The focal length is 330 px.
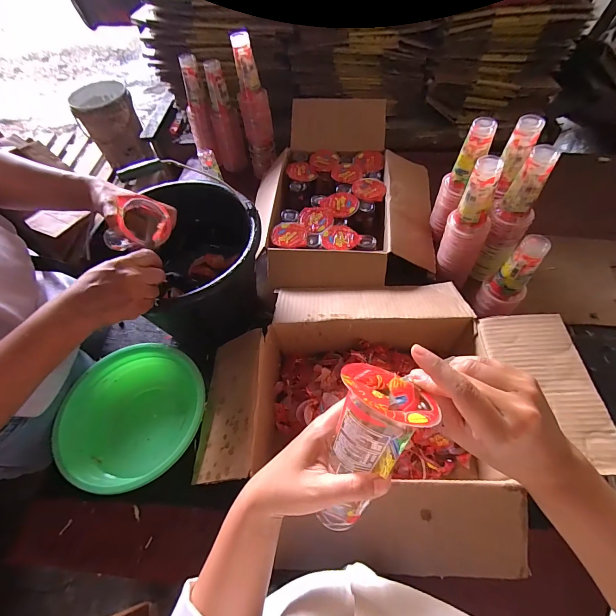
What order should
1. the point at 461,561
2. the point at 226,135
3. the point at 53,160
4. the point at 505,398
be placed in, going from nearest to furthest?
the point at 505,398 < the point at 461,561 < the point at 226,135 < the point at 53,160

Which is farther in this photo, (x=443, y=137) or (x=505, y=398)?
(x=443, y=137)

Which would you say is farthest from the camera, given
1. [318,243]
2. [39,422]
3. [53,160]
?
[53,160]

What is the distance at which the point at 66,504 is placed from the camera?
523mm

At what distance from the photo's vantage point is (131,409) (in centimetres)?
57.7

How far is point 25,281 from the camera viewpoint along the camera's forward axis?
1.581 ft

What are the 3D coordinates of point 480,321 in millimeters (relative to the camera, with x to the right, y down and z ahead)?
(278, 21, 534)

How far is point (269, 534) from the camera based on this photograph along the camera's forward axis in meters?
0.266

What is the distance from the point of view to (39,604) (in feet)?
3.139

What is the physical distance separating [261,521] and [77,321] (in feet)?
1.029

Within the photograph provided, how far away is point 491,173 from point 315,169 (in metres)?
0.402

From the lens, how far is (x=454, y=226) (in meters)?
0.605

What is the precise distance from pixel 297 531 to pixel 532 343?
0.425 meters

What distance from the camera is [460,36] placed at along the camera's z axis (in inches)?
33.88

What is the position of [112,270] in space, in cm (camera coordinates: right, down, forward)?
(-24.8, -4.7, 42.0)

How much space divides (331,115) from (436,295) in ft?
1.754

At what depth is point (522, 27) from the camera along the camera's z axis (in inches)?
33.02

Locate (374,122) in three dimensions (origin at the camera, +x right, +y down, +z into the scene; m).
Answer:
(0.160, -0.449, 0.805)

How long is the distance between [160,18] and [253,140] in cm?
37.9

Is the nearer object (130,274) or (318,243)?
(130,274)

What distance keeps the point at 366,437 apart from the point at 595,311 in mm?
702

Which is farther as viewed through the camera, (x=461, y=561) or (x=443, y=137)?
(x=443, y=137)

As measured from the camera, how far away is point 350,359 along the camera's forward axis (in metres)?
0.589
